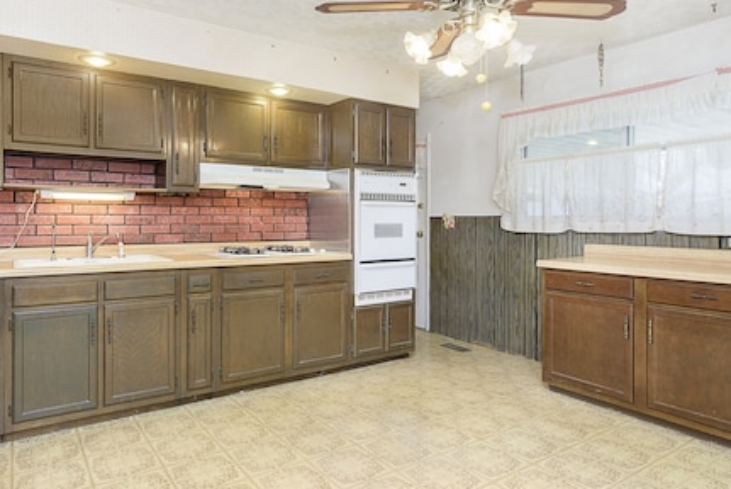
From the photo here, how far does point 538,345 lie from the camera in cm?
442

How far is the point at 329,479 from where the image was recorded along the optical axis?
2.34 meters

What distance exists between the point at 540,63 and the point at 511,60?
214 centimetres

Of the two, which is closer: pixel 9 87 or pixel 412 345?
pixel 9 87

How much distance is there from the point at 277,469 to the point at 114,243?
6.41ft

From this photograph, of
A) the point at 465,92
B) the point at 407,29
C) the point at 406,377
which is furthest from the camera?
the point at 465,92

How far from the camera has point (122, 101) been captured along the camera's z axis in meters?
3.03

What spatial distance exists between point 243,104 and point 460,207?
2460 millimetres

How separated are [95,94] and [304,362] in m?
2.34

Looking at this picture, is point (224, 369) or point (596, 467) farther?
point (224, 369)

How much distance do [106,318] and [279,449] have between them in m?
1.25

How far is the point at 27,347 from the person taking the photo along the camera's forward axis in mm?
2560

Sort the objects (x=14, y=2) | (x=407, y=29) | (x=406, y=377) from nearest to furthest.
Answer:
1. (x=14, y=2)
2. (x=407, y=29)
3. (x=406, y=377)

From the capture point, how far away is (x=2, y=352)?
248cm

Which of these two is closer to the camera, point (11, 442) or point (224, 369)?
point (11, 442)

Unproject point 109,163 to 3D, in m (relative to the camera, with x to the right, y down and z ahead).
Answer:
(-1.80, -0.57, 3.27)

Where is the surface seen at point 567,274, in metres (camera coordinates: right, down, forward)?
(1.32, 0.18, 3.51)

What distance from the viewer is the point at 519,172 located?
446 cm

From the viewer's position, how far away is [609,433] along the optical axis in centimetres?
299

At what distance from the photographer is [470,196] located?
16.2ft

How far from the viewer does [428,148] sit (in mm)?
5337

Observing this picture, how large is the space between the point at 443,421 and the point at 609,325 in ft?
3.95

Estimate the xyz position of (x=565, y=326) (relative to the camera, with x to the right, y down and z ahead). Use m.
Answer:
(1.31, 0.53, 3.53)
